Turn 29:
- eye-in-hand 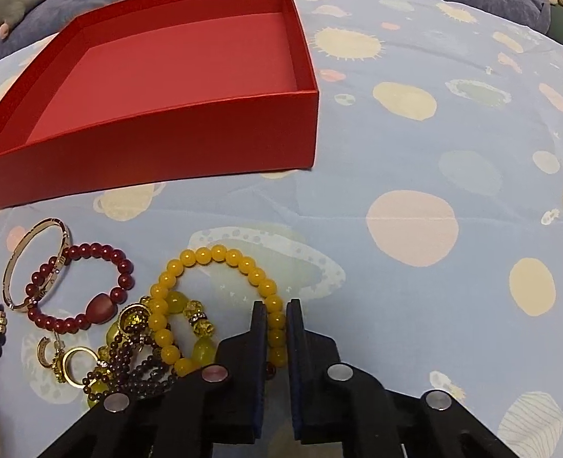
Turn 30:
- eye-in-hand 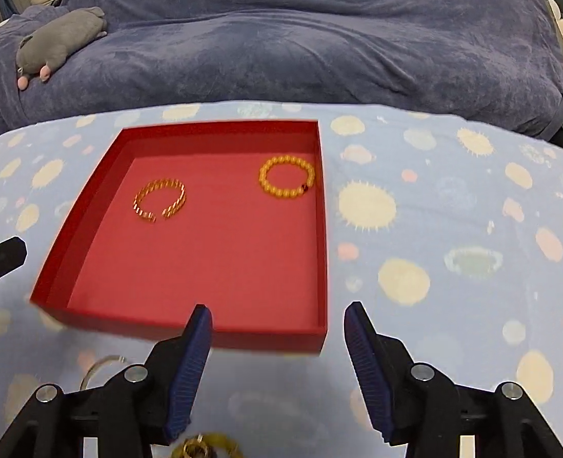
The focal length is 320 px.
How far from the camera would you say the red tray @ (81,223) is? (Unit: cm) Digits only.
27.9
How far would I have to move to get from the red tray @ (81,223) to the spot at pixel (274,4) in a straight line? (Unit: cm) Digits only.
108.1
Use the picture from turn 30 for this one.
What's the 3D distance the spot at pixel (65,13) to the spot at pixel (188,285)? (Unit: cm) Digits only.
161.9
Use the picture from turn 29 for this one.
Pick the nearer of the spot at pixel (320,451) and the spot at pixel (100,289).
spot at pixel (320,451)
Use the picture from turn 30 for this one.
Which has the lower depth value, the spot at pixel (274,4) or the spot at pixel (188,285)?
spot at pixel (188,285)
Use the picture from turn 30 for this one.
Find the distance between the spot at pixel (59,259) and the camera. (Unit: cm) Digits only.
24.3
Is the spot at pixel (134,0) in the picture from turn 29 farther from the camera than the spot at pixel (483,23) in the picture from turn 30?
Nope.
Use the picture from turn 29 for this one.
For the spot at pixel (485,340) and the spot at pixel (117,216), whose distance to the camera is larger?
spot at pixel (117,216)
